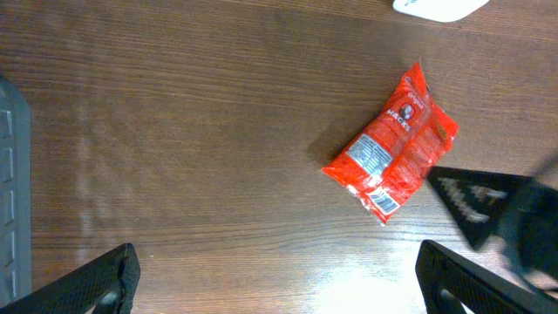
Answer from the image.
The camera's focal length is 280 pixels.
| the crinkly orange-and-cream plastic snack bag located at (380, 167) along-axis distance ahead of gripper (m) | 0.205 |
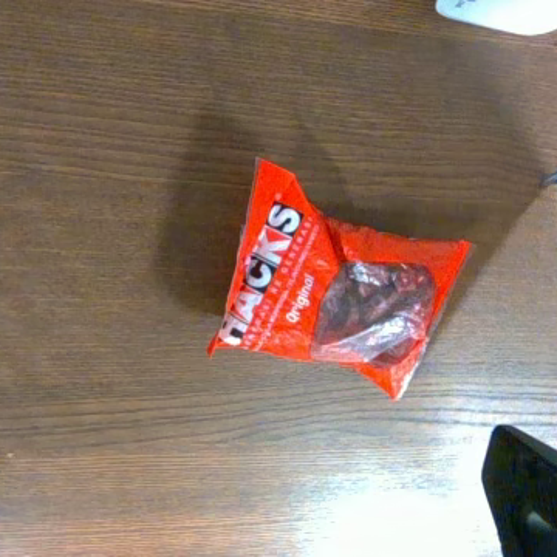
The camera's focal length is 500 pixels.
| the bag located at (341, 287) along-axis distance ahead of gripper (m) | 0.200 |
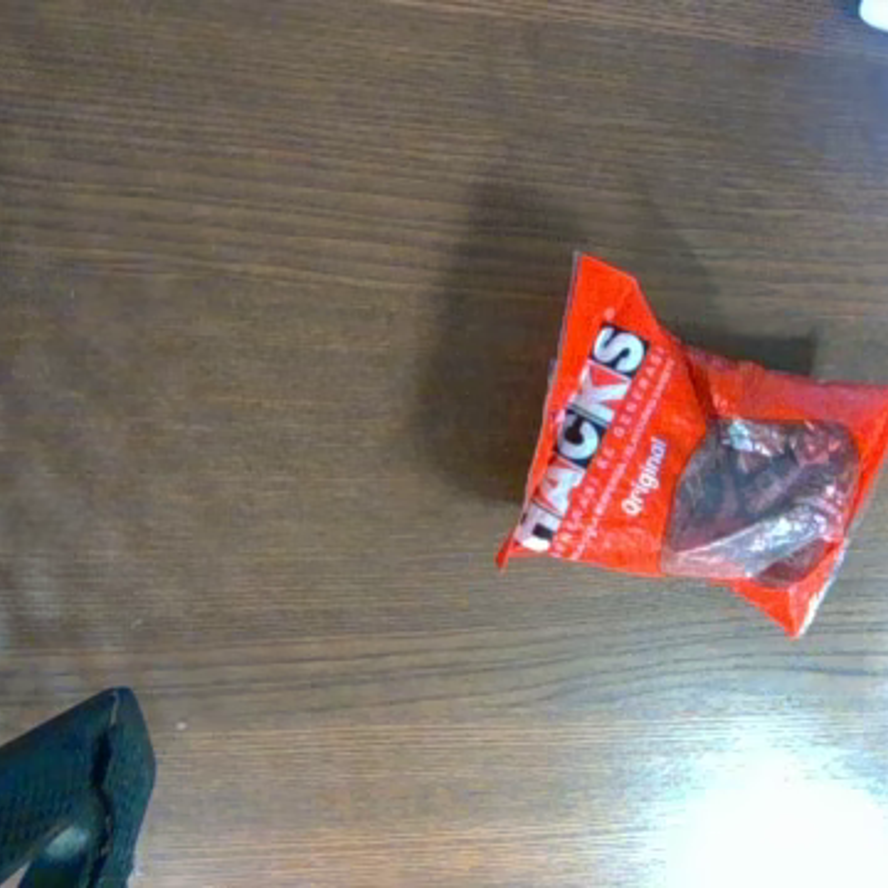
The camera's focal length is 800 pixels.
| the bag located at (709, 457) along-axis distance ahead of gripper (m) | 0.201 |
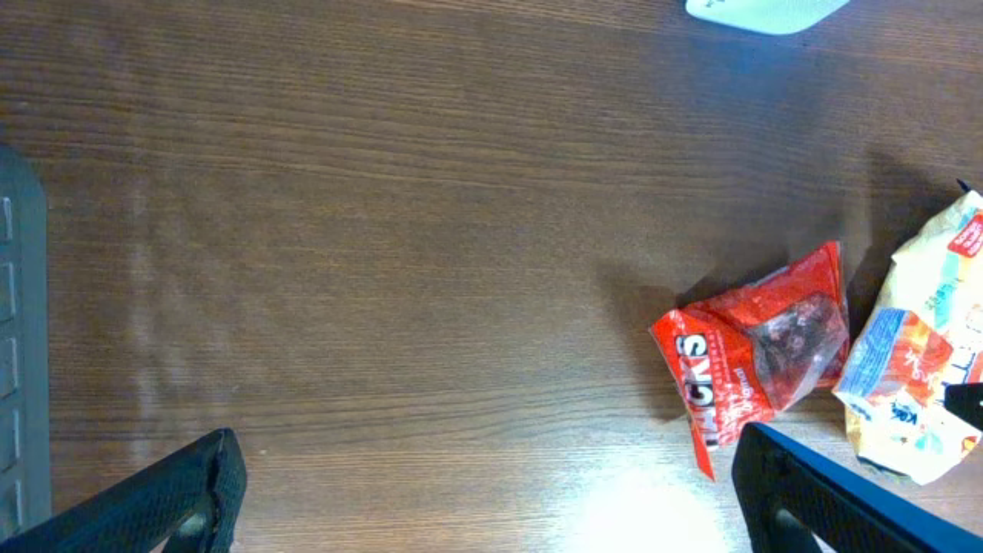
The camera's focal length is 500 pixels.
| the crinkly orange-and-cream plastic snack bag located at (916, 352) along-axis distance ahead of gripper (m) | 0.204 |
